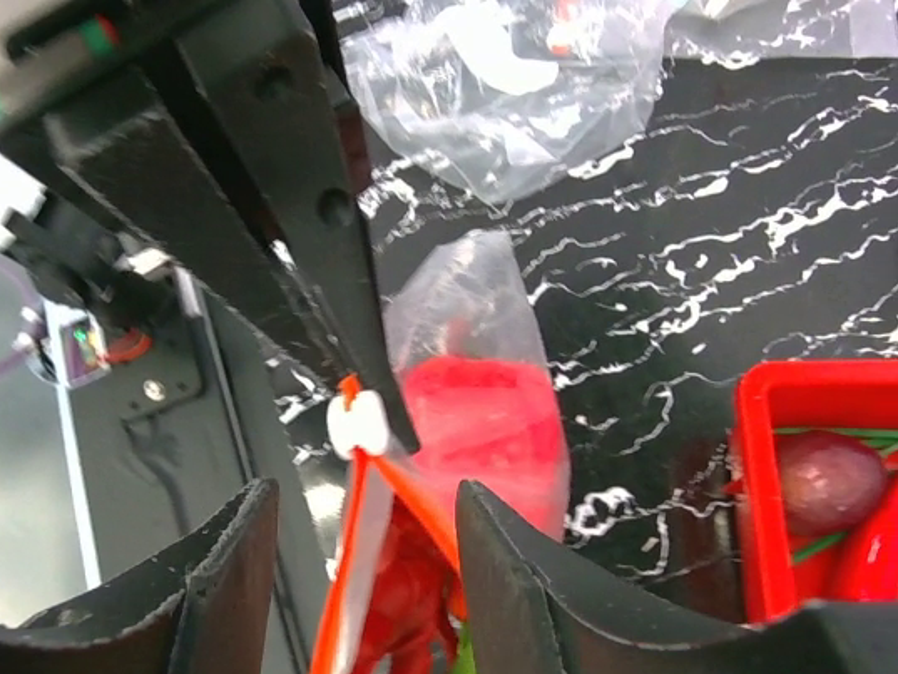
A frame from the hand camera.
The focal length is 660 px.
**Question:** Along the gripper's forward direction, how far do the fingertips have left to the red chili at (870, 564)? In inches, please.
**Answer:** 3.1 in in the pointing direction.

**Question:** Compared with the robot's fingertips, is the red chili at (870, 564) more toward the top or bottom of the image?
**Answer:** The red chili at (870, 564) is closer to the bottom edge than the robot's fingertips.

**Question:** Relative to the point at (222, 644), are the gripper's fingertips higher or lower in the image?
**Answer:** The gripper's fingertips are higher in the image.

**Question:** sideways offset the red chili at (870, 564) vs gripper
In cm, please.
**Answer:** 27.1 cm to the right, roughly.

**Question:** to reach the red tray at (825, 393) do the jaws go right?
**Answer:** Yes.

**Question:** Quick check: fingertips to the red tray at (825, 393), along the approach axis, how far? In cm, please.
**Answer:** It's 15.6 cm.

